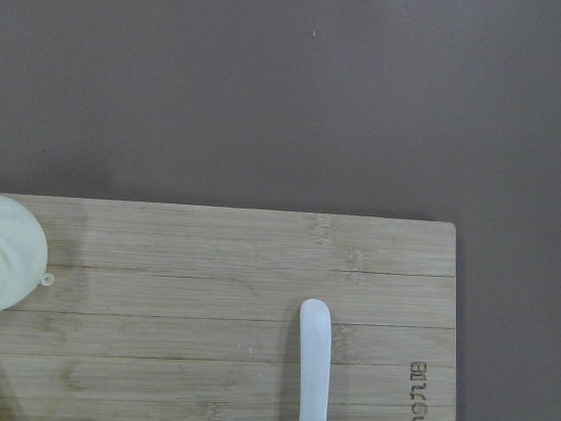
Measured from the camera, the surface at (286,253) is 27.1 centimeters away.
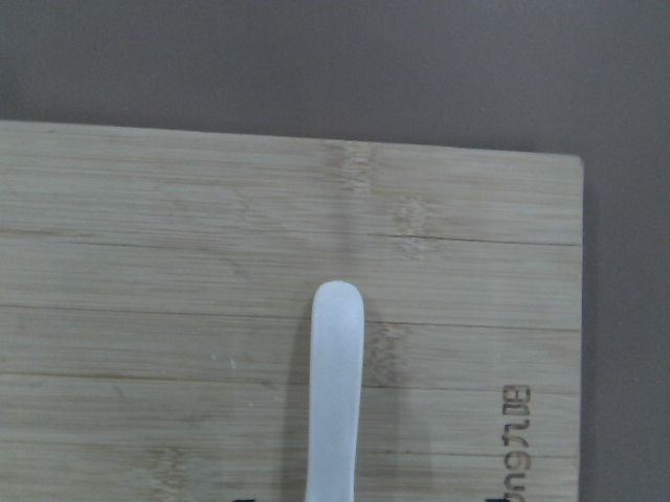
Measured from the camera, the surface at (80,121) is 18.0 centimeters away.
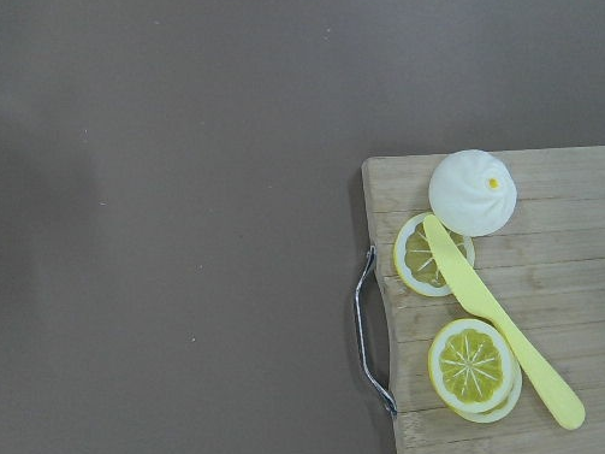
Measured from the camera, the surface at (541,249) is 41.4 centimeters away.
